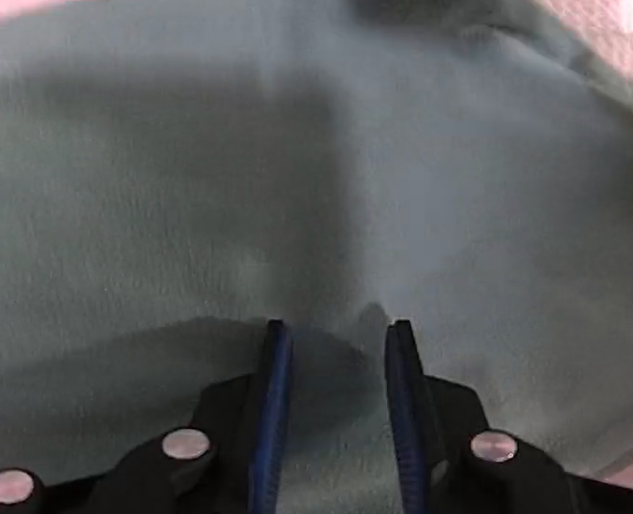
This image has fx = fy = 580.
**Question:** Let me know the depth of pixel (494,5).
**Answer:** 16.7 centimetres.

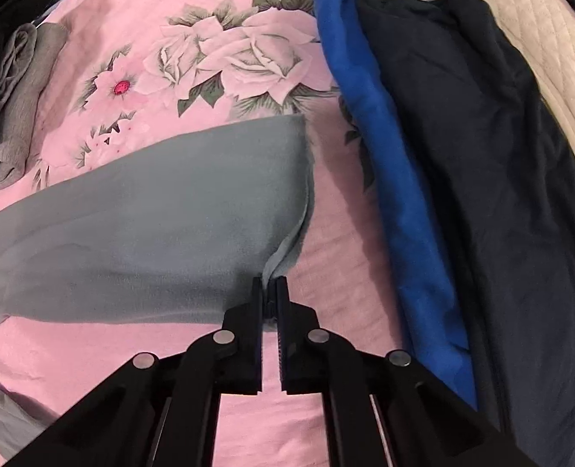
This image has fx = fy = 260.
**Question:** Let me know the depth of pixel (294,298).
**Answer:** 13.2 centimetres.

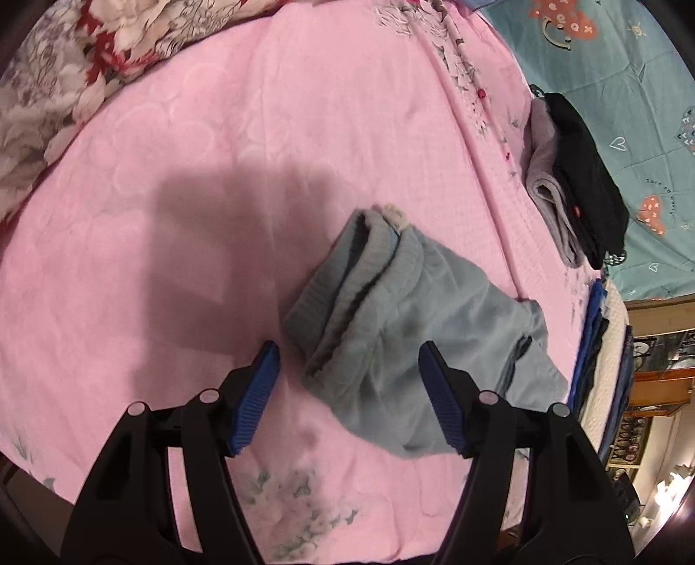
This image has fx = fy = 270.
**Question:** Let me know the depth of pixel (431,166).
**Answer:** 20.5 centimetres.

